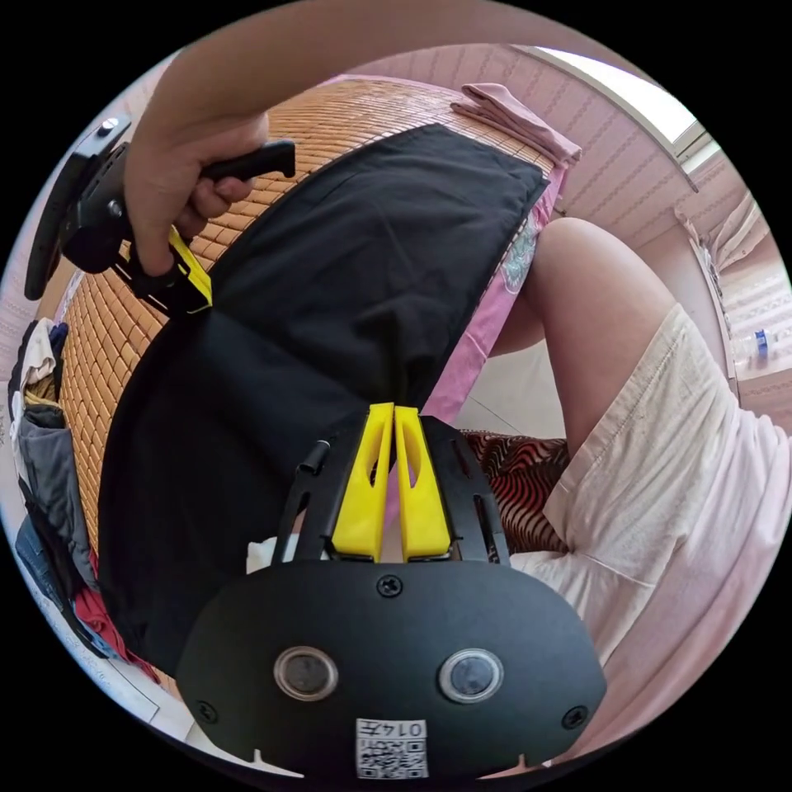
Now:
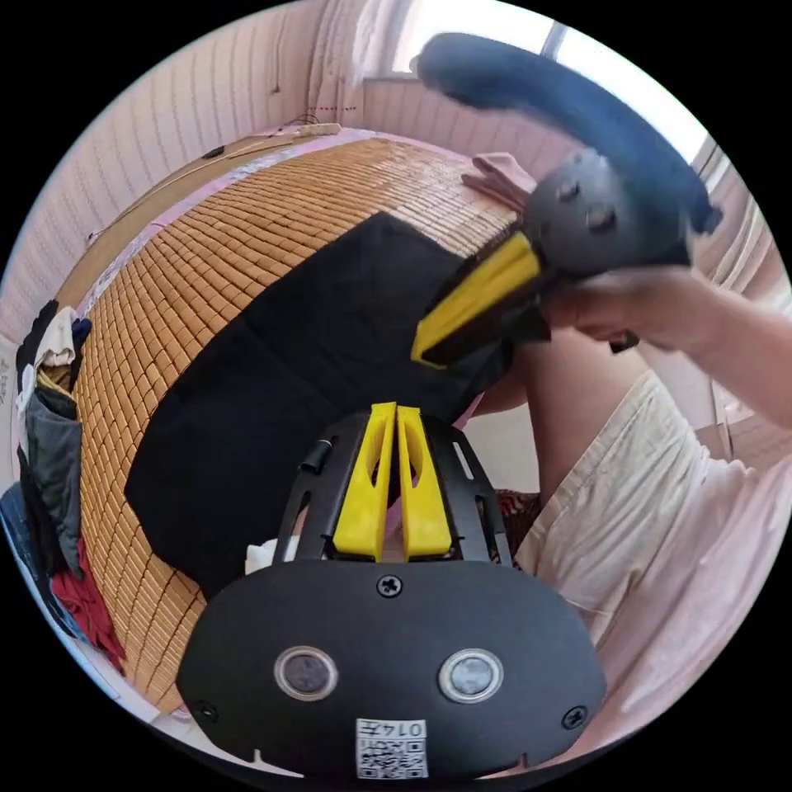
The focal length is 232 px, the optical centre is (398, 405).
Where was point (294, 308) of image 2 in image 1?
[266, 244]
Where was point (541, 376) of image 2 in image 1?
[561, 308]
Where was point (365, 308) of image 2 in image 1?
[353, 232]
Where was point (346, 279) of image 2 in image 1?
[327, 204]
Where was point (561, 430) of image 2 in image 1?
[588, 368]
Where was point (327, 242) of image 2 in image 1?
[309, 173]
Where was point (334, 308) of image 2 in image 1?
[314, 236]
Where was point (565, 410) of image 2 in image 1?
[592, 346]
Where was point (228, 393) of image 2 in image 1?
[198, 352]
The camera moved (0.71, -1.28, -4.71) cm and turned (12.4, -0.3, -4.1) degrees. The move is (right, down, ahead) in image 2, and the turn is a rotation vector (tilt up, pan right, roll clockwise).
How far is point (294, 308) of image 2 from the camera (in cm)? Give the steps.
Same point in image 1: (266, 244)
Lens distortion: too large to triangulate
Estimated depth ≈ 28.0 cm
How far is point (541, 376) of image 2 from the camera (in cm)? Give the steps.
Same point in image 1: (561, 308)
Lens distortion: too large to triangulate
Estimated depth ≈ 32.1 cm
